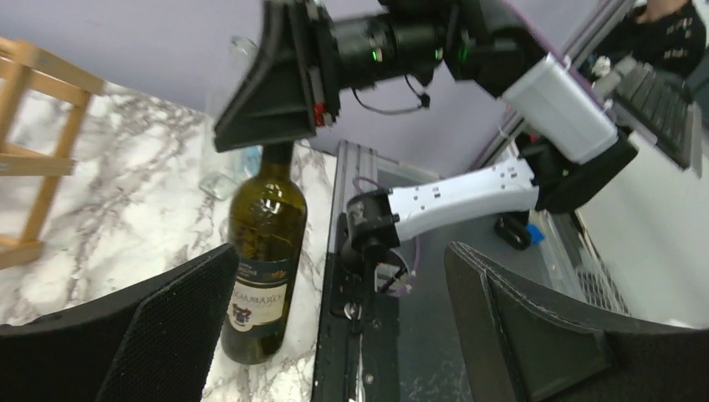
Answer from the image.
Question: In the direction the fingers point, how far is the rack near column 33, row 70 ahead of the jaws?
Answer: 229mm.

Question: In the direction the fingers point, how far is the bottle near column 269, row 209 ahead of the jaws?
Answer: 121mm.

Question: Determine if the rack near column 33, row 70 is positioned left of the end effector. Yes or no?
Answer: Yes.

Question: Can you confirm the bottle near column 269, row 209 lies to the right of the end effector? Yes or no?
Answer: No.

